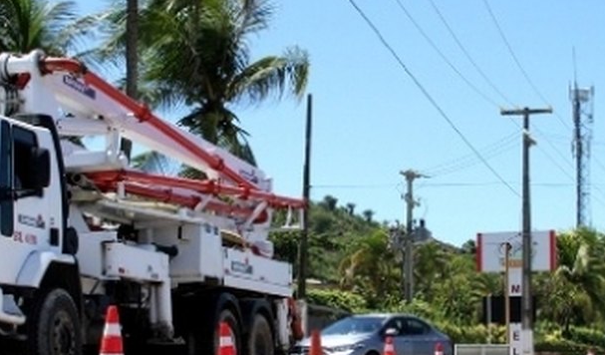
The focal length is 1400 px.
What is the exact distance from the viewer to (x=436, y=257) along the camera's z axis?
213 feet

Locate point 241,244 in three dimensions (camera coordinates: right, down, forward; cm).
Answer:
(-85, 95, 1975)

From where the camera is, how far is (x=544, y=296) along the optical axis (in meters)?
58.9

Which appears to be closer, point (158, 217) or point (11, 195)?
point (11, 195)

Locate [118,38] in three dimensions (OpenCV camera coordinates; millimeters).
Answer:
(-4271, -3220, 32756)

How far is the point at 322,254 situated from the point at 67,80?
196 feet

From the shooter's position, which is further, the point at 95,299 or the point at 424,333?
the point at 424,333

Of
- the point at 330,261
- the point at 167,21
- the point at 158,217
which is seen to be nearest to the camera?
the point at 158,217

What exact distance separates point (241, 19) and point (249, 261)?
49.4 feet

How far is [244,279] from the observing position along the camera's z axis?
19067 mm

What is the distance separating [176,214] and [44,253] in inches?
136

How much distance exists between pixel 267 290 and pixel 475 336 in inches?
1195

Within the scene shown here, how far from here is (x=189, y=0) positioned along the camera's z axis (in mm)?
28310

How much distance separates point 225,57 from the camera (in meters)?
34.5

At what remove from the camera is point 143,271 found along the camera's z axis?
16.7m

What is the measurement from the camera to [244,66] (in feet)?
115

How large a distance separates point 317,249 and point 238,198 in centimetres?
5475

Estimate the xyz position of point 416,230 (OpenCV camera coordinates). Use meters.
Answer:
(4.97, 2.33, 61.19)

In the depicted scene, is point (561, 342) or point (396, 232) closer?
point (561, 342)

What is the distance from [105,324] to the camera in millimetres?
15467

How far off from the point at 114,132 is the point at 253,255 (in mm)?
3278

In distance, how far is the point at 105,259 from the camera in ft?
52.0

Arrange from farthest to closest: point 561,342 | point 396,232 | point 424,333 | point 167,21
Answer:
point 396,232
point 561,342
point 167,21
point 424,333
